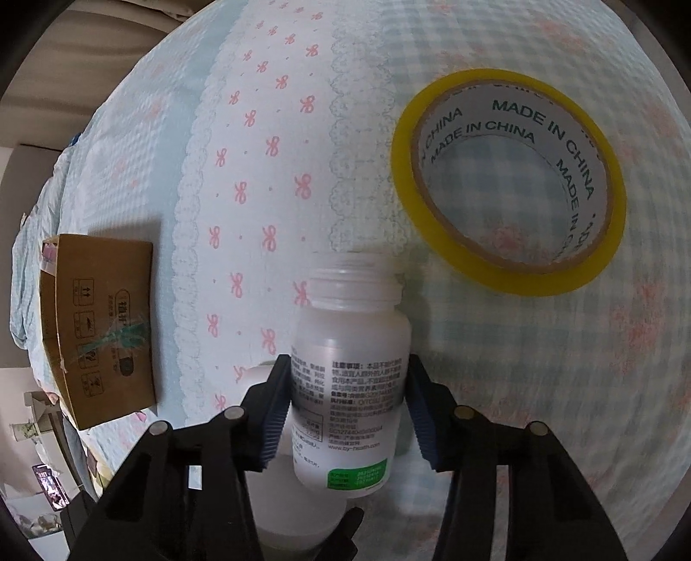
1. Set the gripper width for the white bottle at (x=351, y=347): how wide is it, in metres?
0.044 metres
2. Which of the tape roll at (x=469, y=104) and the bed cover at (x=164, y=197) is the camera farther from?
The bed cover
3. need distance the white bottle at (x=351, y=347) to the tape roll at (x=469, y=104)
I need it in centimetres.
10.8 centimetres
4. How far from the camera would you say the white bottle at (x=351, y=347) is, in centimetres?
8.7 centimetres
